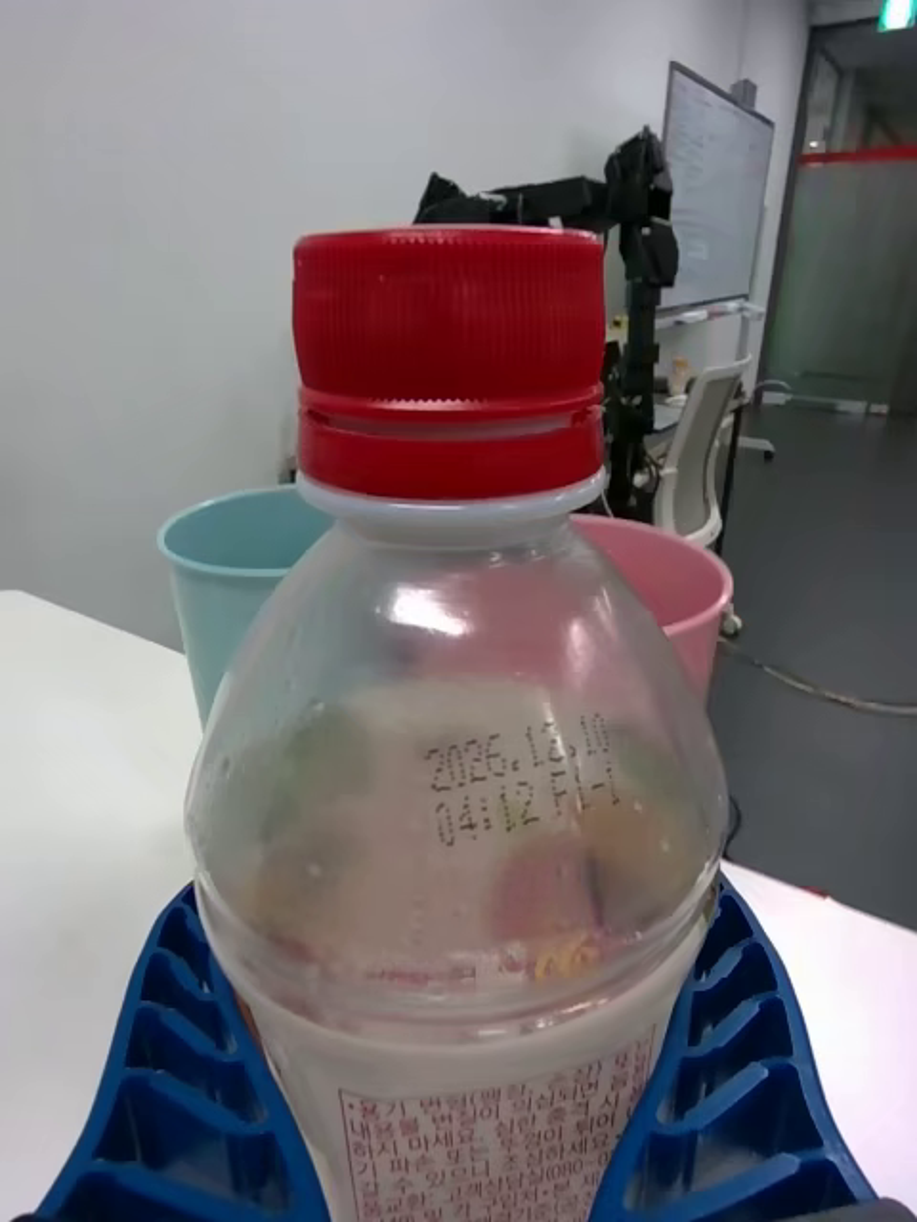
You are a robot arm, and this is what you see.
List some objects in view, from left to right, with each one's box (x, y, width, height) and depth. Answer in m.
1. light blue plastic cup: [159, 485, 173, 237], 0.506 m
2. pink plastic cup: [573, 516, 161, 183], 0.402 m
3. white office chair: [653, 357, 98, 191], 2.288 m
4. whiteboard: [661, 63, 113, 246], 3.405 m

